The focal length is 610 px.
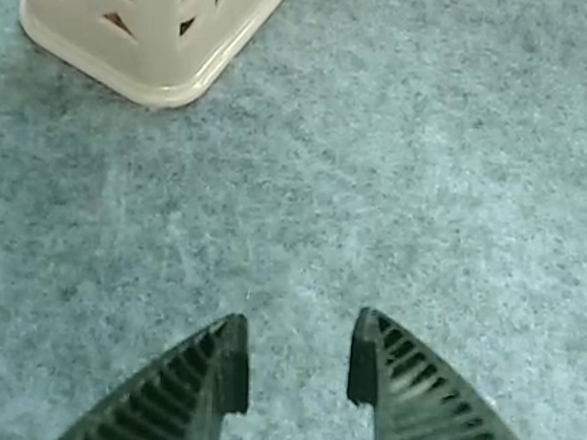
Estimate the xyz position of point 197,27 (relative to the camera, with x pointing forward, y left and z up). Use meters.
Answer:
(0.188, 0.030, 0.060)

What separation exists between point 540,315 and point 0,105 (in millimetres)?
186

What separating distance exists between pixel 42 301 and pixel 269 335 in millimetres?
64

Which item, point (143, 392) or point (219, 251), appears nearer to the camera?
point (143, 392)

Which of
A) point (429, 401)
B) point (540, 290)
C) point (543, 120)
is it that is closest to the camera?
point (429, 401)

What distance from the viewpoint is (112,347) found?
6.68 inches

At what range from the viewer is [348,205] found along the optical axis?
0.662ft

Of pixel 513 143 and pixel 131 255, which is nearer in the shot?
pixel 131 255

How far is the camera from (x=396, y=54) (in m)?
0.24

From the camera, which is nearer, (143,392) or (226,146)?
(143,392)

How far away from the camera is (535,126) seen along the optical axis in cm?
23.2

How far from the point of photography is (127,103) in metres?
0.20

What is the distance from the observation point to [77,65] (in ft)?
0.67

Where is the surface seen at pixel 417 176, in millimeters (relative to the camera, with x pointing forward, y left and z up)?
(212, -43, 15)

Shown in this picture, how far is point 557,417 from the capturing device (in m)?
0.18

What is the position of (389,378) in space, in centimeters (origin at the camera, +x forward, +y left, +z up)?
(10.0, -1.6, -2.6)

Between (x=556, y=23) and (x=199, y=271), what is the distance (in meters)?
0.19

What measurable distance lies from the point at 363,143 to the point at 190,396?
5.22 inches

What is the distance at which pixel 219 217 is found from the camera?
19.1 cm

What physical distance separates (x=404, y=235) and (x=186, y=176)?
7.4 cm

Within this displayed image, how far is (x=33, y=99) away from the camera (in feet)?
0.65

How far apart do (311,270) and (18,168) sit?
0.10 metres

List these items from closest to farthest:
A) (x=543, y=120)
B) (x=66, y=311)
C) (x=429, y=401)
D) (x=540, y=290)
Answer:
1. (x=429, y=401)
2. (x=66, y=311)
3. (x=540, y=290)
4. (x=543, y=120)
